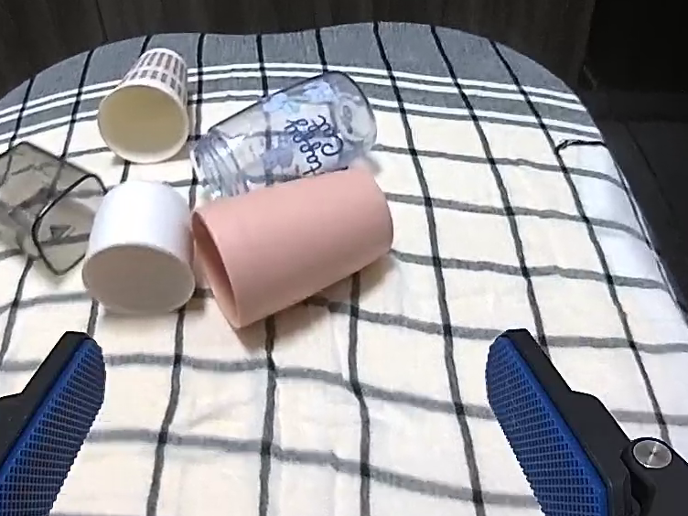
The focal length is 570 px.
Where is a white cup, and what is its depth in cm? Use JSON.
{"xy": [141, 250], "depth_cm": 30.8}
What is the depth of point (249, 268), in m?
0.296
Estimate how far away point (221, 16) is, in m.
1.086
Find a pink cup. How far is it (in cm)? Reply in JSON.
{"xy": [268, 250], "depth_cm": 30.2}
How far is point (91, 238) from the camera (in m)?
0.324
